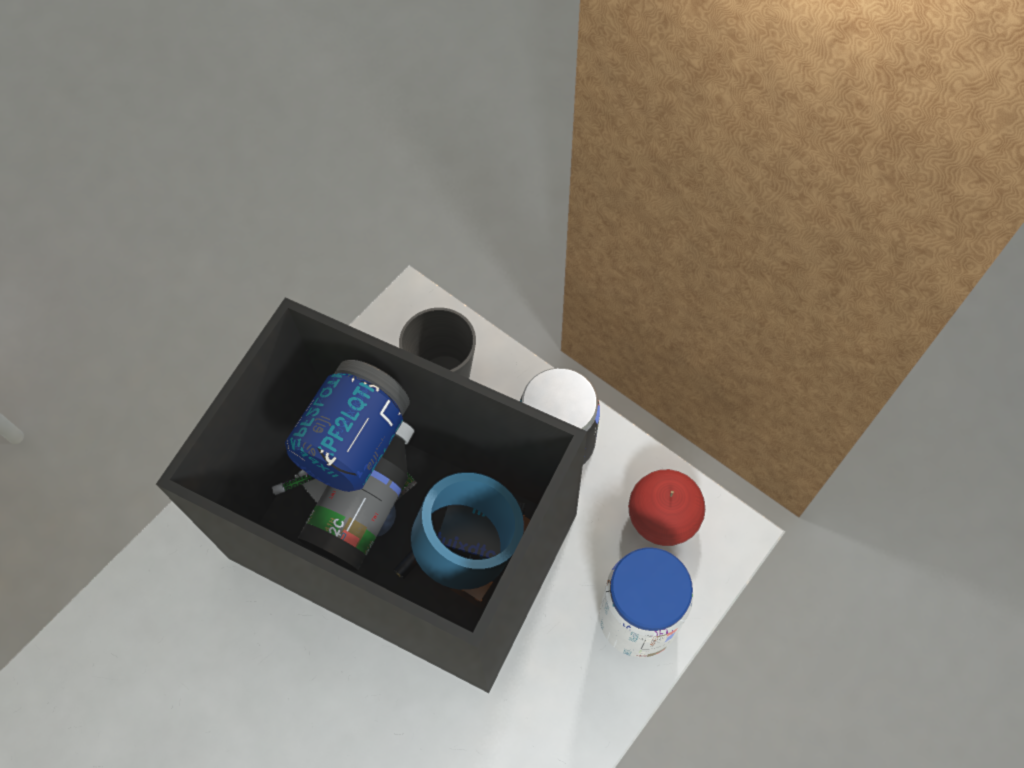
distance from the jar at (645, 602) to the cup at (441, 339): 14.9 inches
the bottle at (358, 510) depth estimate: 34.9 inches
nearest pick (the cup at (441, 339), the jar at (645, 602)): the jar
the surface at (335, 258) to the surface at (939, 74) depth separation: 44.5 inches
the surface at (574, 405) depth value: 38.4 inches
